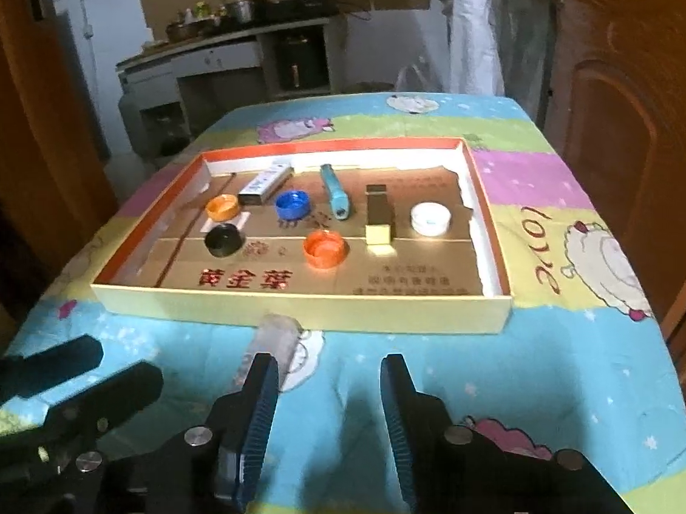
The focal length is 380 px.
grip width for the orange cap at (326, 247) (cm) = 3.5
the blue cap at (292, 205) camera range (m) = 0.322
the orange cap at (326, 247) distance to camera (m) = 0.285
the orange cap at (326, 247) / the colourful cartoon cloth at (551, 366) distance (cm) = 18.0
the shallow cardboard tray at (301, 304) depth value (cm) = 21.6
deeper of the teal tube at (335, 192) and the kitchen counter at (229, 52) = kitchen counter
